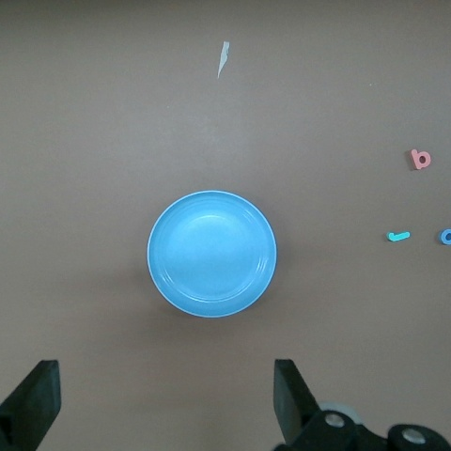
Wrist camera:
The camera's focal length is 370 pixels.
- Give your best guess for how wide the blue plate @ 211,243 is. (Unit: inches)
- approx. 8 in
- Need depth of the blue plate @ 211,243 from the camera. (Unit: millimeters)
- approx. 572 mm
